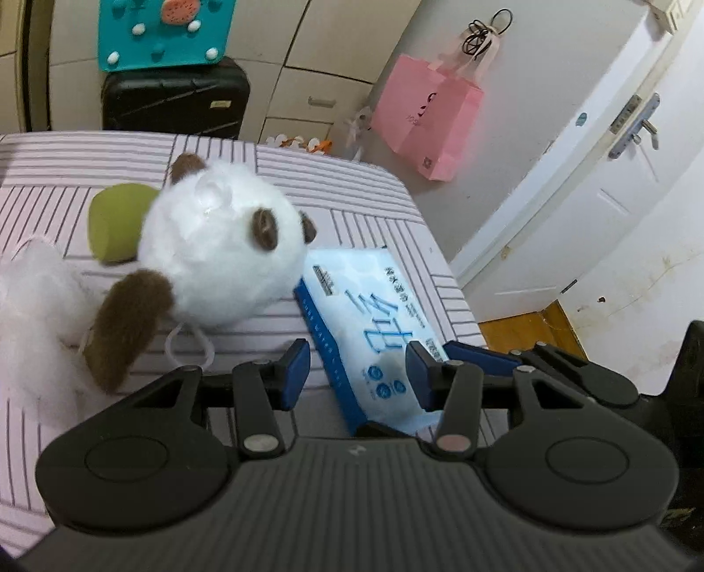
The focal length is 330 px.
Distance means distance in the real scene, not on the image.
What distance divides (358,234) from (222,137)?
2.039 feet

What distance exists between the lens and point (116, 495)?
0.035m

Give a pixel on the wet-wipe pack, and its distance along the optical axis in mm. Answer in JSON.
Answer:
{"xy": [368, 326], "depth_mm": 169}

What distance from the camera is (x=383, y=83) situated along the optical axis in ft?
3.128

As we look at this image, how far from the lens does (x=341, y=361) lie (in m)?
0.153

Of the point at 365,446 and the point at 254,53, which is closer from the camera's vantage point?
the point at 365,446

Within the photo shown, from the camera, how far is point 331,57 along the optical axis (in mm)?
839

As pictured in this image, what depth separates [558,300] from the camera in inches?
55.58

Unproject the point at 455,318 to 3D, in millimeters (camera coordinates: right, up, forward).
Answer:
(73, -33, 228)

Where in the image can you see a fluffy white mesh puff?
(35, 304)

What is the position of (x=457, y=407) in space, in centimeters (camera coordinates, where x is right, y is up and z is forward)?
(2.5, -3.2, 7.2)

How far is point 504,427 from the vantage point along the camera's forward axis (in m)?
0.185

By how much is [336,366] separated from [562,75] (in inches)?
27.86

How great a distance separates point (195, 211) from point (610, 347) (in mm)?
1677

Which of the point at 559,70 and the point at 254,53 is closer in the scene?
the point at 559,70

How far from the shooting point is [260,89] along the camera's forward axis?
84.0 cm

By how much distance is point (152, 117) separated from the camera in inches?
21.21

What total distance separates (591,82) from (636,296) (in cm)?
111.0

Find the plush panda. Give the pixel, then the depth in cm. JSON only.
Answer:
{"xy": [220, 251], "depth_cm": 11.1}

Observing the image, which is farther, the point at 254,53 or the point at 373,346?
the point at 254,53
